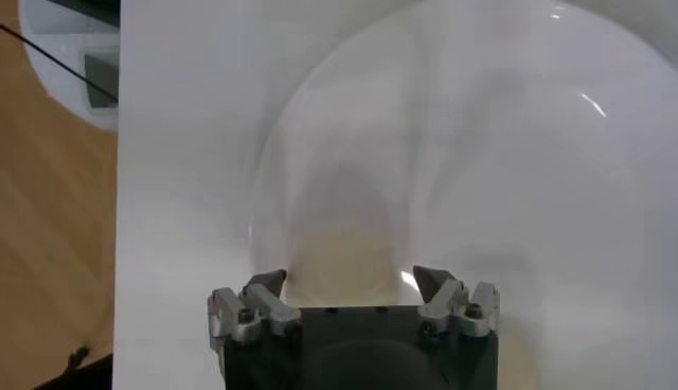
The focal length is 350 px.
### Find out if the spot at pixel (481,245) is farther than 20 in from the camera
No.

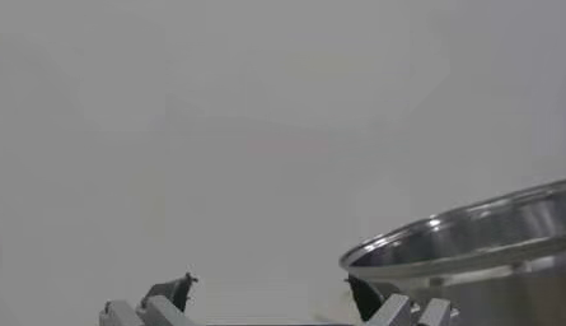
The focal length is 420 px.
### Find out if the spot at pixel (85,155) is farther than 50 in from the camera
No.

